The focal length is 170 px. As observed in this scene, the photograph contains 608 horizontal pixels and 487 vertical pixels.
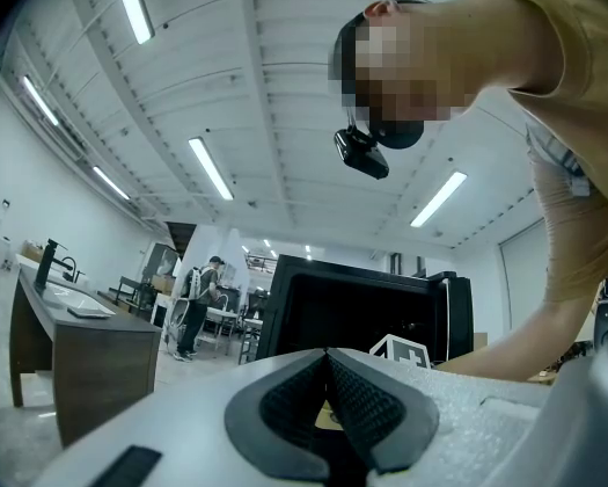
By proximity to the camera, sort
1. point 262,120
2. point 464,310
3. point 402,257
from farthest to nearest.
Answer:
point 402,257 > point 262,120 > point 464,310

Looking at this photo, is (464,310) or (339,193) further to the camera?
(339,193)

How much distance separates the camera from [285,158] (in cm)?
237.2

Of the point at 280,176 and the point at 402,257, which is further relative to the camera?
the point at 402,257

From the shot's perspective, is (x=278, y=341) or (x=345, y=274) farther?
(x=345, y=274)

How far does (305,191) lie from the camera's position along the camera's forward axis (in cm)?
292.8

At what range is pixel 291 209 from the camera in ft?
11.239

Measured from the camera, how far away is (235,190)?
10.537 ft

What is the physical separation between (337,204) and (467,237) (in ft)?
9.547

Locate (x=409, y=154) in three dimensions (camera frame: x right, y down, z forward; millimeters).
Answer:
(1255, -1127, 1816)

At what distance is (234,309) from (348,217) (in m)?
3.161

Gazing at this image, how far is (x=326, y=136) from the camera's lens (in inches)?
76.21

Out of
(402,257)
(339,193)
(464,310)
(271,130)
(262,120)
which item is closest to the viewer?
(464,310)

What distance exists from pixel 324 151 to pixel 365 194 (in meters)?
0.971

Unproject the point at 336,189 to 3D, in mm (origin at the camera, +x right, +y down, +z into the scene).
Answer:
(505, -871, 2723)

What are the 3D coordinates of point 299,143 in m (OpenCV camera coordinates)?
(-0.080, -1.277, 2.102)

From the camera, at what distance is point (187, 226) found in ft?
15.089

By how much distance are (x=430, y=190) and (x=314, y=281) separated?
2.723 meters

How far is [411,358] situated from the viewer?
0.162 m

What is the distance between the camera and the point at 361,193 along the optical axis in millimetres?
2647

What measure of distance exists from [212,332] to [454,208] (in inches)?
201.58

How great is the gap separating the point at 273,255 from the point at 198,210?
2.365 m

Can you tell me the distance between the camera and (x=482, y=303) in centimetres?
220.6
